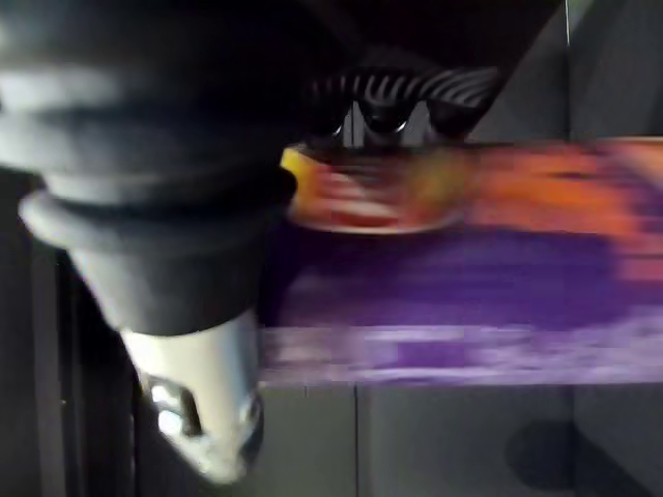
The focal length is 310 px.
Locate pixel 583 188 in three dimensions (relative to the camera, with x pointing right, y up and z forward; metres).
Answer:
(0.067, 0.018, 0.081)

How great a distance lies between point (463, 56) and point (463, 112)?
0.82 inches

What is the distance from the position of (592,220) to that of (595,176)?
0.014 m

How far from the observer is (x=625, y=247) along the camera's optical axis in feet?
0.243

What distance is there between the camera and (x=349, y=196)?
0.084m

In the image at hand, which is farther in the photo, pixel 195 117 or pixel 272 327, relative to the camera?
pixel 272 327

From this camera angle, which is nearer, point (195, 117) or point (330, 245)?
point (195, 117)

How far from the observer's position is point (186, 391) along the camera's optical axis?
0.218 feet

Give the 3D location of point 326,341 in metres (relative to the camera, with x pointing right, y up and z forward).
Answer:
(0.001, -0.020, 0.076)

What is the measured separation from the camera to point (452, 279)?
0.247ft

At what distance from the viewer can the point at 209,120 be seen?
0.044 meters

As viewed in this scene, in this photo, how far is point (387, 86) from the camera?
75mm

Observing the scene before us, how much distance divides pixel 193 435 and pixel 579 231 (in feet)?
0.342

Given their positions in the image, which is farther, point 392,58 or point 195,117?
point 392,58

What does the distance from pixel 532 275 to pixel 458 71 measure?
0.165ft

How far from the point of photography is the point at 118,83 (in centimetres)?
3.8

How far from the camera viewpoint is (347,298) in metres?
0.075

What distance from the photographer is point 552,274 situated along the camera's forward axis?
74 mm

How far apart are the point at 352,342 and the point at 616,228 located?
0.070 meters

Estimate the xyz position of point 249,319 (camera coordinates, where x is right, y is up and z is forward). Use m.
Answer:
(-0.016, -0.013, 0.066)
